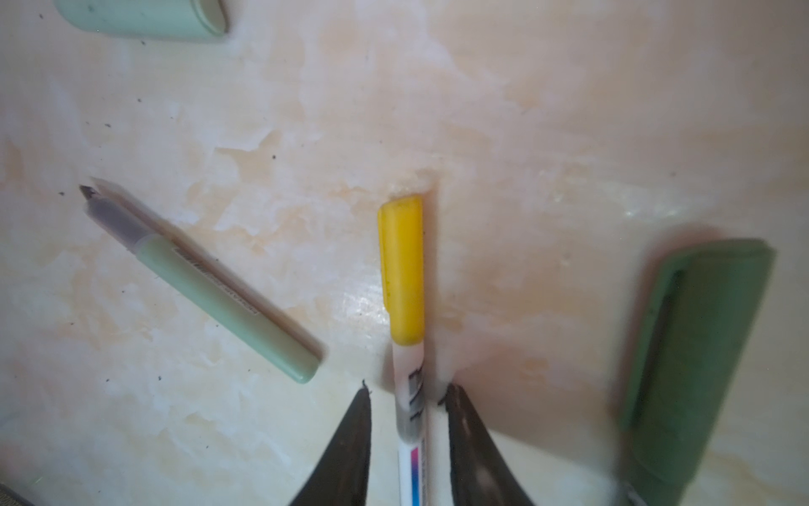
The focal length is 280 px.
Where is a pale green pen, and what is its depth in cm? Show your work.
Position in the image: (158, 254)
Endpoints: (83, 195), (314, 373)
Span in pixels = sqrt((314 - 83)^2 + (373 - 195)^2) = 292 px
Physical span ≈ 11.9 cm
Depth = focal length * physical span / span in pixels = 280 * 11.9 / 292 = 11.4 cm
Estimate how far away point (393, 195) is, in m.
0.086
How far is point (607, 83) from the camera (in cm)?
6.6
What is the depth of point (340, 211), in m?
0.093
